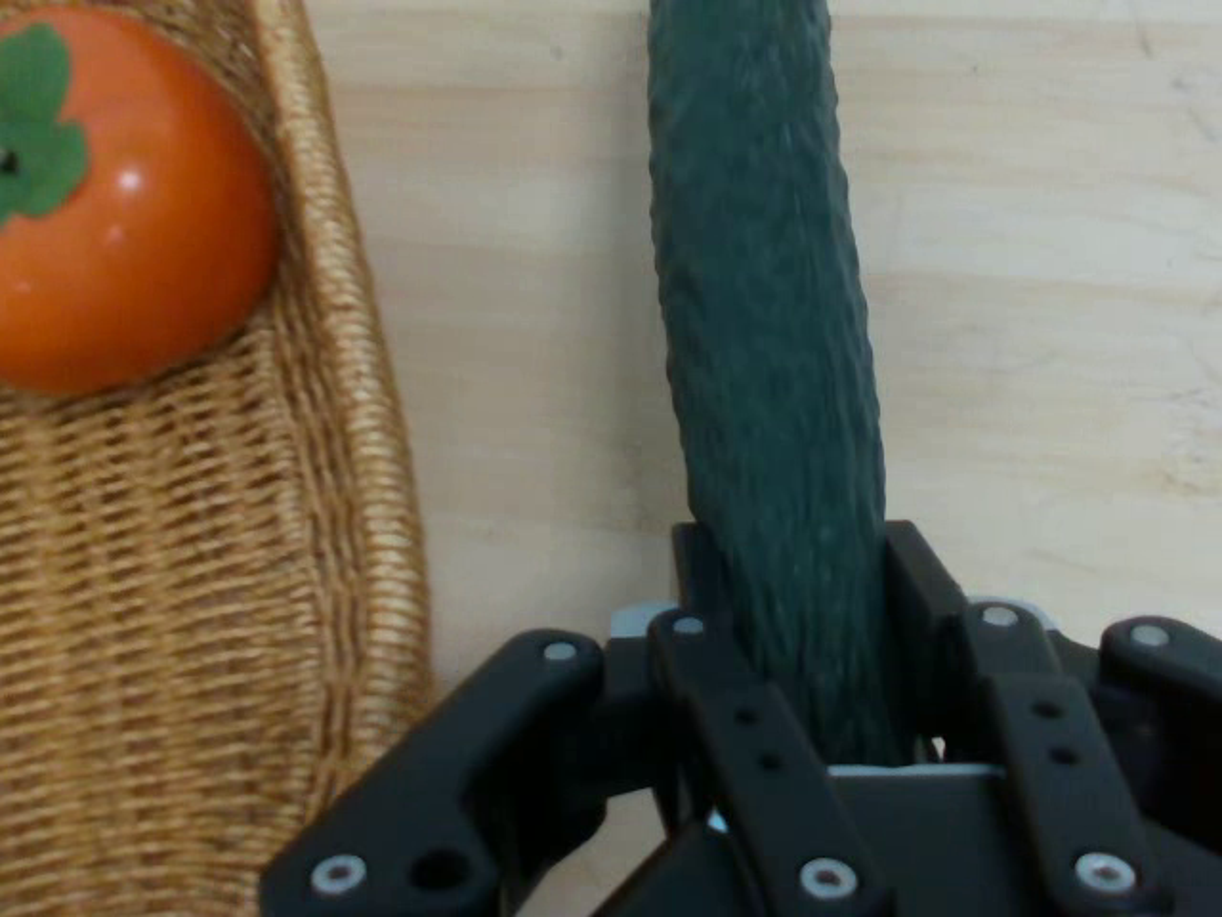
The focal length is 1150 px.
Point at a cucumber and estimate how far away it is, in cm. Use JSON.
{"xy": [774, 383], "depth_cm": 18.0}
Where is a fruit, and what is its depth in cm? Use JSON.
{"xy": [125, 201], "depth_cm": 24.3}
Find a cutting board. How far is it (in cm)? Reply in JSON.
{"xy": [1032, 287], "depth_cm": 27.5}
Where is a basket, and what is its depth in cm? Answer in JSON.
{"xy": [231, 633], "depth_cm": 27.4}
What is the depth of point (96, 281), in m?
0.245
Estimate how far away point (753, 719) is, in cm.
11.9
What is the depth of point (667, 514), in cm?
27.4
